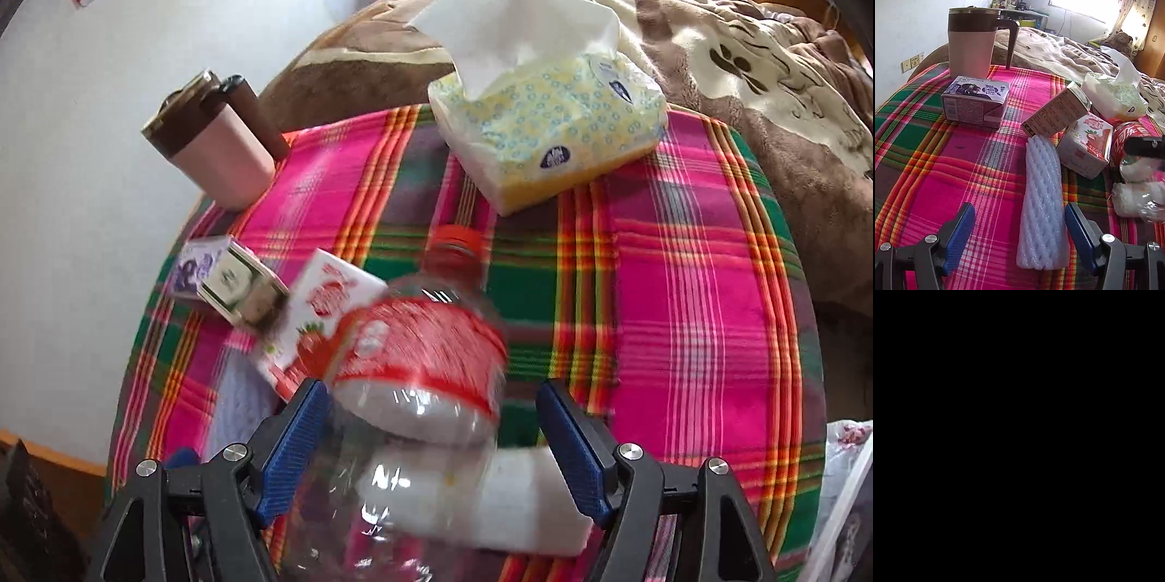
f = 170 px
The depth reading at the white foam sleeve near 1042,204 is 11 centimetres.
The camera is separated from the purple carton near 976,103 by 17 centimetres.
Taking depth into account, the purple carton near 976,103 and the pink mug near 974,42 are 13 centimetres apart.
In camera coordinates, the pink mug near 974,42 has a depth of 22 centimetres.
